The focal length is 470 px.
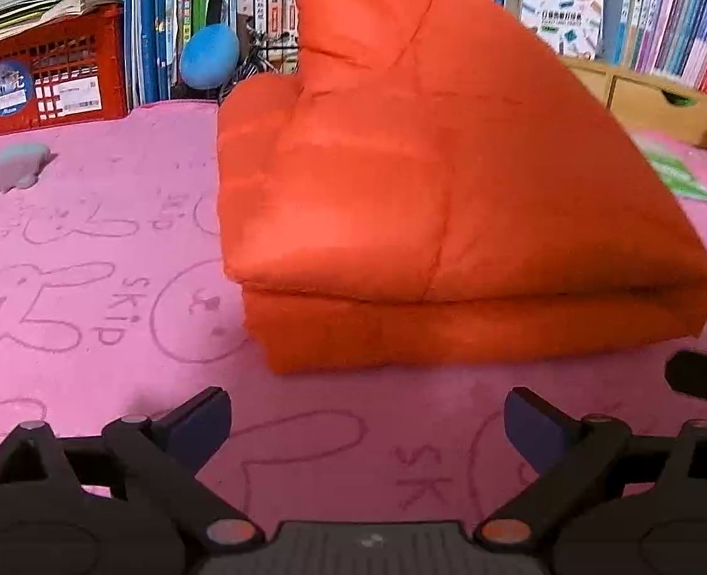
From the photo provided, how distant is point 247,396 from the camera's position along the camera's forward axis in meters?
0.183

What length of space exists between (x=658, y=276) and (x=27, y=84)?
2.167 ft

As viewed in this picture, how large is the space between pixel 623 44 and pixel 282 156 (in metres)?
0.574

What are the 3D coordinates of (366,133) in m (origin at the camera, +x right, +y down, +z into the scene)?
(0.005, -0.059, 0.174)

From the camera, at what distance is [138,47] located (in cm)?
46.0

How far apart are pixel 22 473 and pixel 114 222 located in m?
0.249

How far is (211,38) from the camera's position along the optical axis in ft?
1.470

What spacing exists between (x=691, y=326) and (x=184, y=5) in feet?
1.847

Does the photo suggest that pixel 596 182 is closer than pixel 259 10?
Yes

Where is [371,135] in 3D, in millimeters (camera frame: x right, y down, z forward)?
(7, -58, 174)

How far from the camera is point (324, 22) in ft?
0.688

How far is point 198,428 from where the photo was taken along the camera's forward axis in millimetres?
112

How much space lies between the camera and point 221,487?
150 mm

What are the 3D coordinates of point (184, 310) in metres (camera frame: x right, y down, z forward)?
(-0.084, 0.012, 0.222)

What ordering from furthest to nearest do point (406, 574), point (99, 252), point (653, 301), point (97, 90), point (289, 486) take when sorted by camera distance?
point (97, 90) > point (99, 252) > point (653, 301) > point (289, 486) > point (406, 574)

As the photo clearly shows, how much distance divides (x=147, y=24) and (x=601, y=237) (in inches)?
20.83

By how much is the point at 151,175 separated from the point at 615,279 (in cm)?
33.6

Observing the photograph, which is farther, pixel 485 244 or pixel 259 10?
pixel 259 10

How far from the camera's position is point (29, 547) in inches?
1.89

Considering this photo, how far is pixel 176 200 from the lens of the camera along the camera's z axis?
0.313 meters

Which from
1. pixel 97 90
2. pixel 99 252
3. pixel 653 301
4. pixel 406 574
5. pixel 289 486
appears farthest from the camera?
pixel 97 90

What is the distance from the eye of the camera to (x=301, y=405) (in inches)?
7.15
